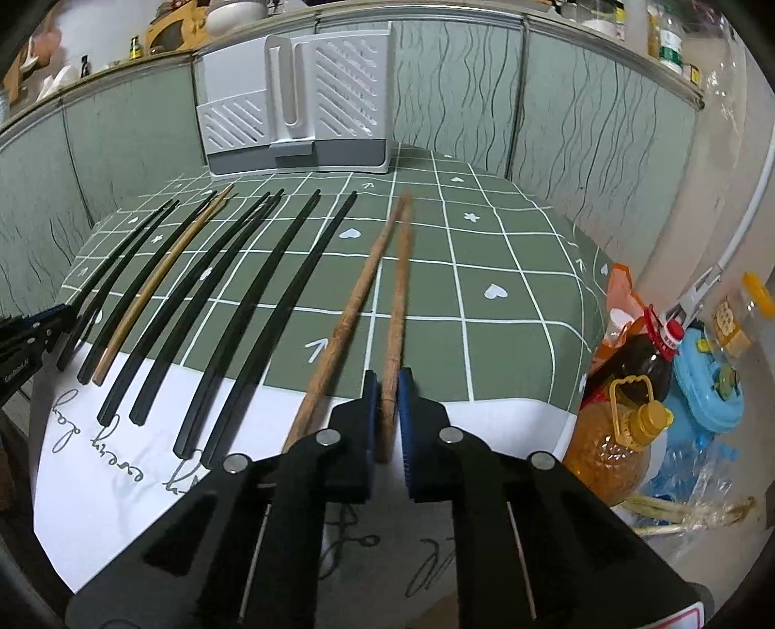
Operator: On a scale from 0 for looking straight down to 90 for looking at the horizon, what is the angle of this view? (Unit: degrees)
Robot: 44
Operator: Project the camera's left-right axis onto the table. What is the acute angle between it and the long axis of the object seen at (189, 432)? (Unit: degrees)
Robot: 76
